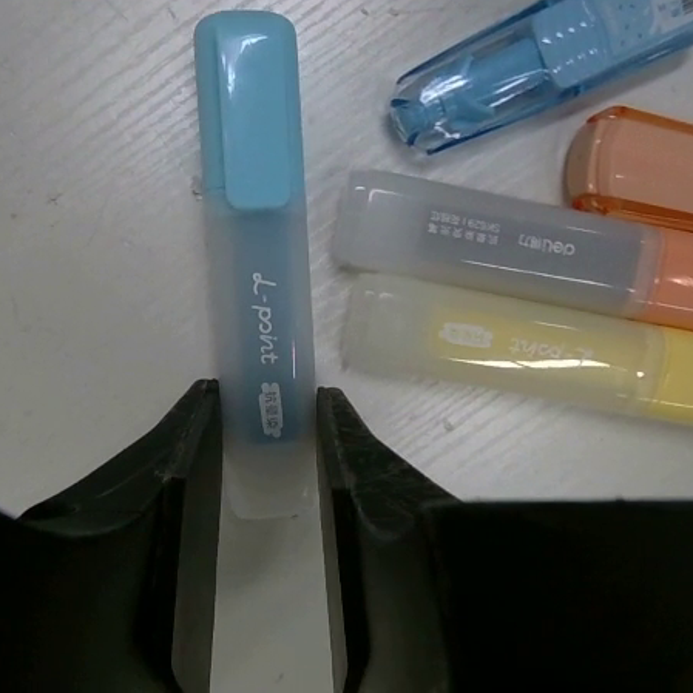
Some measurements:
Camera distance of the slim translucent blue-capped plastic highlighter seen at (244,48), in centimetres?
It's 13.0 cm away.
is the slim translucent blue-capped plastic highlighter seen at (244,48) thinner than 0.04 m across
Yep
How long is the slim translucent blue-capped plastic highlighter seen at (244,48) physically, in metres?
It comes to about 0.118 m.
